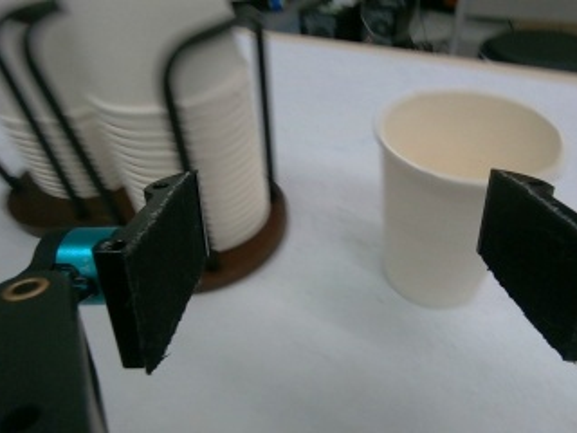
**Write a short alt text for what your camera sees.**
Gripper near paper cups on a table

**Quick one: depth of point (321, 240) in centimetres? Tell me briefly.**
24 cm.

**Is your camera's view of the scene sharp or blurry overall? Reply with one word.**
Blurry

**depth from camera for point (242, 386)
Measure in centimetres. Tell me briefly.**
That's 18 cm.

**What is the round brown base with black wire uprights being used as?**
It is a holder for stacked paper cups.

**What's the depth of the cup near (460, 193) in this frame in centimetres? Tell me briefly.**
Around 14 cm.

**Measure how far the cup near (460, 193) and point (105, 320) are from each other. Measure in centimetres. Tell me briefly.**
It comes to 18 cm.

